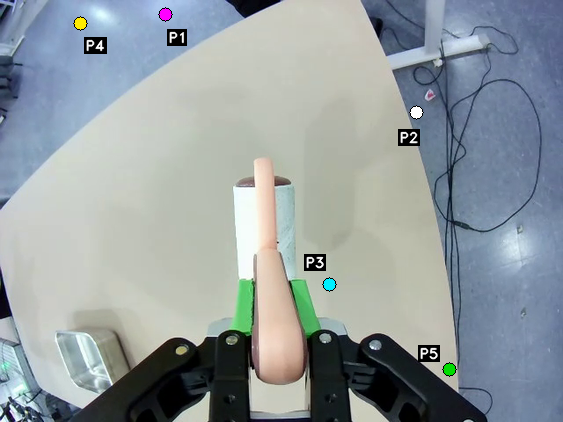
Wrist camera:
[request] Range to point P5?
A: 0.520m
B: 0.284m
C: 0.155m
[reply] B
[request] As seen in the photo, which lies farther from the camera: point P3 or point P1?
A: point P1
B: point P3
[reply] A
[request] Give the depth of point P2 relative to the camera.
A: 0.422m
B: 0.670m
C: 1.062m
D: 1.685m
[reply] C
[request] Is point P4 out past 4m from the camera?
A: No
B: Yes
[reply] A
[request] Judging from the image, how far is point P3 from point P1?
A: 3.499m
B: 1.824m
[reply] B
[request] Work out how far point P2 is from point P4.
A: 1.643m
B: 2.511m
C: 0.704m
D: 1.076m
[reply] B
